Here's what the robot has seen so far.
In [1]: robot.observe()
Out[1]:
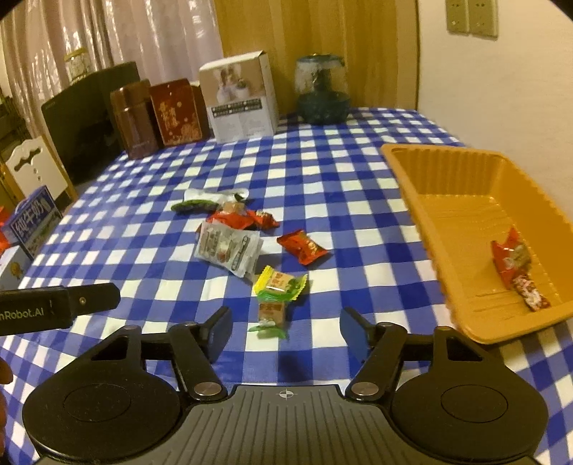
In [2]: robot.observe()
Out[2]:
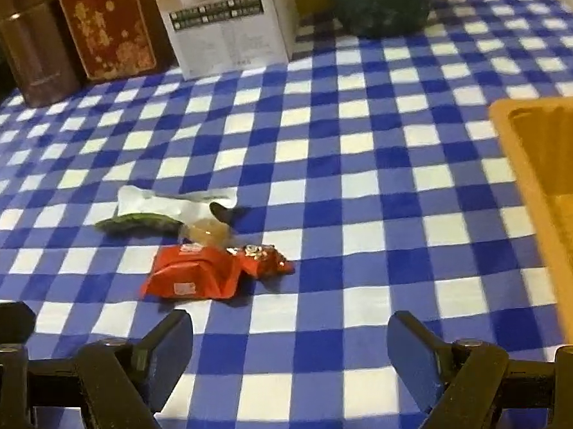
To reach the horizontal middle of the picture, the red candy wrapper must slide right.
